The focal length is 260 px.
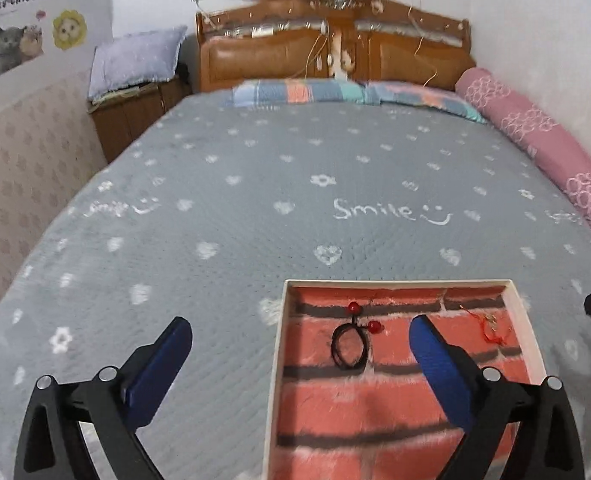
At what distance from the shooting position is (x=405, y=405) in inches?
8.76

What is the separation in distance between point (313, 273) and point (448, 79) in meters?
1.623

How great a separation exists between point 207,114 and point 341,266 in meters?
0.963

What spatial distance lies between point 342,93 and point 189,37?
1.122m

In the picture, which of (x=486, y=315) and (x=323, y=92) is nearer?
(x=486, y=315)

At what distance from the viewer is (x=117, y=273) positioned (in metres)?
0.368

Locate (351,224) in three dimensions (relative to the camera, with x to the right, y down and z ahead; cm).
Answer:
(9.6, -2.7, 44.6)

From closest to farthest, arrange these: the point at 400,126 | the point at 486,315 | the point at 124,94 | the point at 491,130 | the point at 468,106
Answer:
the point at 486,315 → the point at 400,126 → the point at 491,130 → the point at 468,106 → the point at 124,94

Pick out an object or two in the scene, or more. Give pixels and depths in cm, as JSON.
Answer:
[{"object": "grey bedspread", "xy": [256, 212], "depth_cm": 48.0}]

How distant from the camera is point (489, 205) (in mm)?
490

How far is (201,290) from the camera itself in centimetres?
34.9

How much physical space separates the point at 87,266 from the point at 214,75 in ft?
4.676

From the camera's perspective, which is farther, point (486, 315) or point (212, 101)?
point (212, 101)

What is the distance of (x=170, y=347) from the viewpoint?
0.087 meters

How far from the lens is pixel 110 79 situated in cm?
109.9

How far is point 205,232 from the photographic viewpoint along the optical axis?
44.0cm

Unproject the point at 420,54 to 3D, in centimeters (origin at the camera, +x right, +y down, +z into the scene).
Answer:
(75.6, -114.3, 118.9)

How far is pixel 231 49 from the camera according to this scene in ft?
4.147
